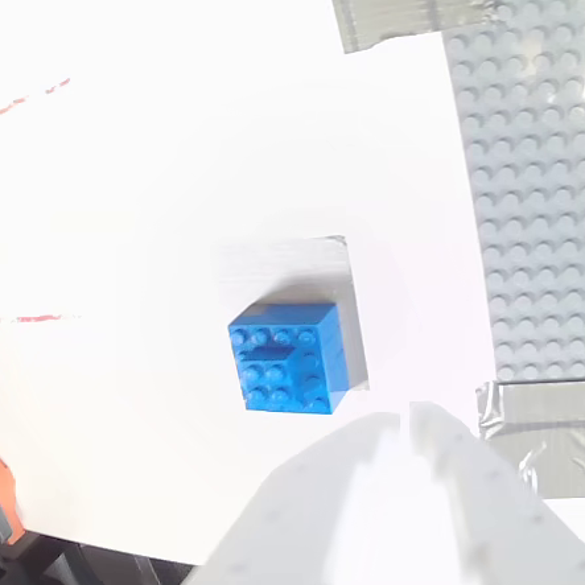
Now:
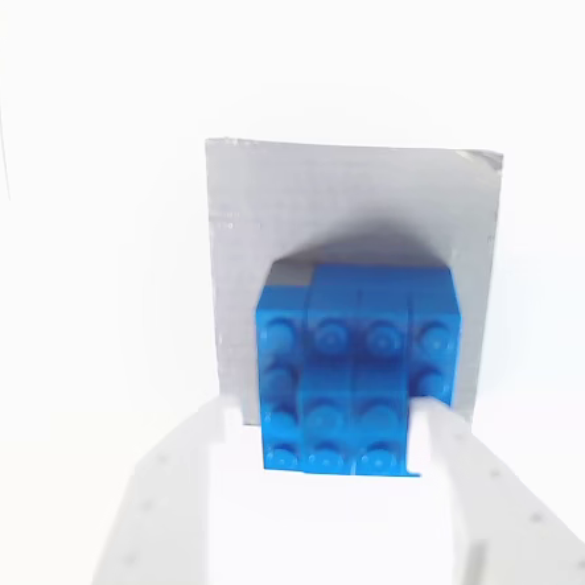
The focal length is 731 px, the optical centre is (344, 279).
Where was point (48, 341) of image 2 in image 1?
[152, 354]
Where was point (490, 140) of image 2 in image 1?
[338, 231]
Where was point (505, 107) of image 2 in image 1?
[342, 212]
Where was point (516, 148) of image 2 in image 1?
[353, 233]
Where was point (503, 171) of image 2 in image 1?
[347, 245]
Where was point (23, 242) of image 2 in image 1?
[134, 302]
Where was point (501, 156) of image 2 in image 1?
[343, 237]
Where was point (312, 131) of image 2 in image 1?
[256, 237]
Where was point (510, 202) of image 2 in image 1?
[356, 262]
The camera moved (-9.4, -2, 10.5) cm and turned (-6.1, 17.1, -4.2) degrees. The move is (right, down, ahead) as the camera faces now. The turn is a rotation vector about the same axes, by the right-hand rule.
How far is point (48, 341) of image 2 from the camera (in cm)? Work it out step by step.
Same point in image 1: (152, 354)
Lens distortion: too large to triangulate
Depth ≈ 14.0 cm
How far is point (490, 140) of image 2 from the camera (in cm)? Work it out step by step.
Same point in image 1: (338, 231)
Lens distortion: too large to triangulate
Depth ≈ 11.9 cm
